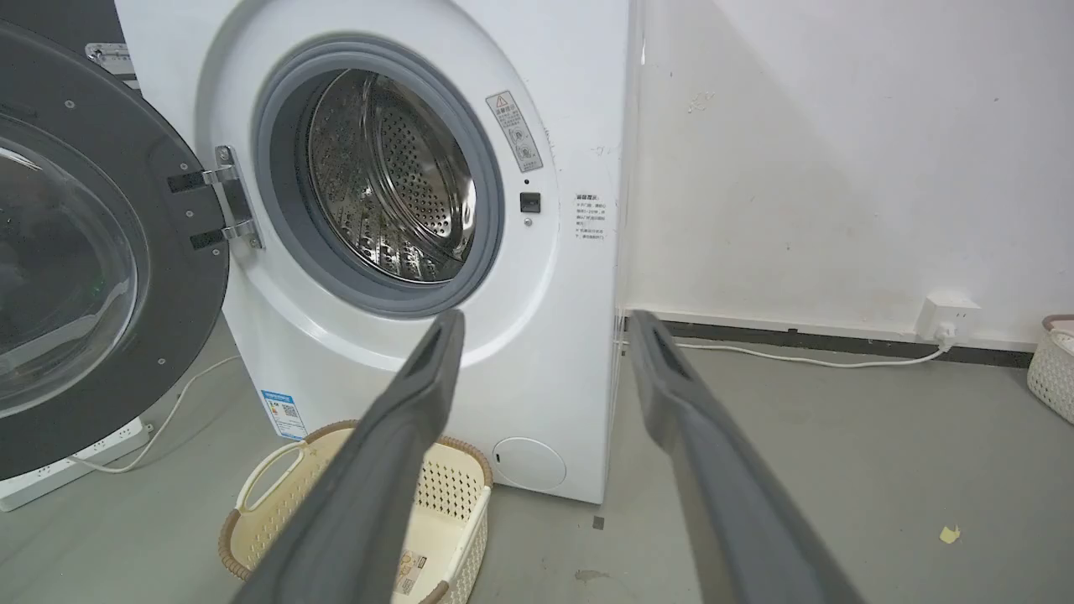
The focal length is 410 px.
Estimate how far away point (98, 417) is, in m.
0.473
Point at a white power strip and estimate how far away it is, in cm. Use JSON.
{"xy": [124, 445], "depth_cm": 78.4}
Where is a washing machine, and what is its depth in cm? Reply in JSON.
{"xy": [404, 131], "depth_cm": 75.0}
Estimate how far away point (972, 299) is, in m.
0.828
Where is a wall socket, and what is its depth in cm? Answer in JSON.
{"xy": [949, 309], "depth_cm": 81.9}
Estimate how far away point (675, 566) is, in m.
0.561
